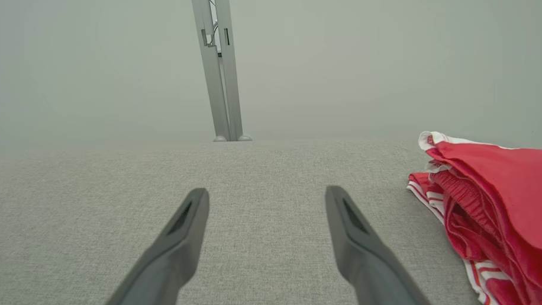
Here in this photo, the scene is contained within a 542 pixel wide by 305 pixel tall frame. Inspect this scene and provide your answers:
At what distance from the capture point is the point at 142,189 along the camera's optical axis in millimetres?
352

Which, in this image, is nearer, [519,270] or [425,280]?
[519,270]

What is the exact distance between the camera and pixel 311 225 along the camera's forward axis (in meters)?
0.288

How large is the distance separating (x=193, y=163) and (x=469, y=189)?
0.318m

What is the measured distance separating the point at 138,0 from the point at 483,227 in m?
0.732

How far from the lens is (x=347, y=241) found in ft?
0.276

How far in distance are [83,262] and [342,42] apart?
0.626 meters

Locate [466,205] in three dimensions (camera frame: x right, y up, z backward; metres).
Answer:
(0.155, -0.043, -0.236)

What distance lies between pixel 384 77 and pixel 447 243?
50.6 centimetres

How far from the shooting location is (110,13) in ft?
2.166

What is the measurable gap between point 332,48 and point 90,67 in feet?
1.941

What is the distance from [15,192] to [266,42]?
0.543 metres

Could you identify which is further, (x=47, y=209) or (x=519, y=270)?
(x=47, y=209)

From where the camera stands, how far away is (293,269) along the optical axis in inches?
9.61

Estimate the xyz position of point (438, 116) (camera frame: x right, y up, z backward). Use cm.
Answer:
(40.2, 8.6, -72.8)

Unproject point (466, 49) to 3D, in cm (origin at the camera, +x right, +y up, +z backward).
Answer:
(41.8, 22.0, -65.3)

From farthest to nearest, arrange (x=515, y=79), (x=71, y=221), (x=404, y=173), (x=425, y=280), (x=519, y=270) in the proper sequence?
(x=515, y=79) > (x=404, y=173) > (x=71, y=221) > (x=425, y=280) > (x=519, y=270)

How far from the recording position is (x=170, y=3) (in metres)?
0.645

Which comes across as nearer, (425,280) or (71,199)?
(425,280)

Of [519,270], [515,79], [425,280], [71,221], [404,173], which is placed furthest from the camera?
[515,79]

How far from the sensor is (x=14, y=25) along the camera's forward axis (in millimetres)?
681

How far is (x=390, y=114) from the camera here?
0.733 metres

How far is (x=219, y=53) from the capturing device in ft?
2.284
